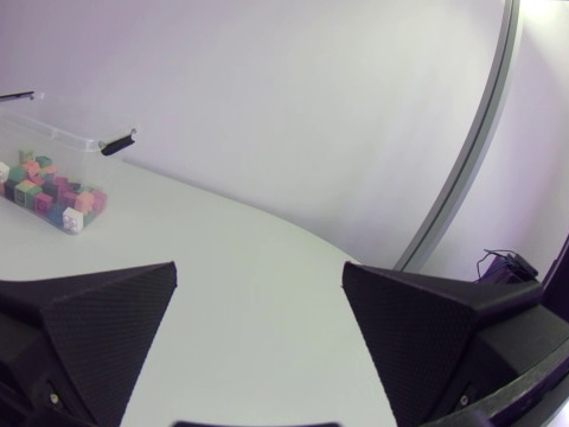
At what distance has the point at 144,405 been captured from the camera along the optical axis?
0.658ft

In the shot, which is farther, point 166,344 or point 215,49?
point 215,49

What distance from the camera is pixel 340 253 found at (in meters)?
0.76

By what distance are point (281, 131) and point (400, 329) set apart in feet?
2.30

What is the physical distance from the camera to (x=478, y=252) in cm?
107.0

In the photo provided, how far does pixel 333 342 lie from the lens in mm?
420

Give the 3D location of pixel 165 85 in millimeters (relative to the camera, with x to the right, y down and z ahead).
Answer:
(-313, -339, 610)

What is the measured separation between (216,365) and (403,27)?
3.064ft

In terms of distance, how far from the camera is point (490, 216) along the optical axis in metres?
0.99

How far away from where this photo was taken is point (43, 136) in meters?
0.25

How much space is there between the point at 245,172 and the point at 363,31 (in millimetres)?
541

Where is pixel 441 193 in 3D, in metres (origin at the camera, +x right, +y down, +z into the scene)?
(0.424, -0.047, 0.638)

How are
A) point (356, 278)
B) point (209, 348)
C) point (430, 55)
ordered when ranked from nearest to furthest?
point (356, 278) → point (209, 348) → point (430, 55)

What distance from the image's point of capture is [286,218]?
2.749 ft

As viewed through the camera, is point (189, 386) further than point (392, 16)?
No

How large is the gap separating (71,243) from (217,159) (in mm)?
469

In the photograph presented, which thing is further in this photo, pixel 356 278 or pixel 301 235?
pixel 301 235

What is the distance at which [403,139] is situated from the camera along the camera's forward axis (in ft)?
2.55

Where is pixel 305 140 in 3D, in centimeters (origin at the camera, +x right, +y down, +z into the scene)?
(6.0, -20.4, 73.9)

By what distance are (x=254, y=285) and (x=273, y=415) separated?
0.816 ft

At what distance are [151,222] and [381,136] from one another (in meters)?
0.67

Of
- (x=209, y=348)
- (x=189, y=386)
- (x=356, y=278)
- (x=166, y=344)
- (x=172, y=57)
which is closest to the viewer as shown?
(x=356, y=278)

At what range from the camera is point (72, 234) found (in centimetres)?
34.4
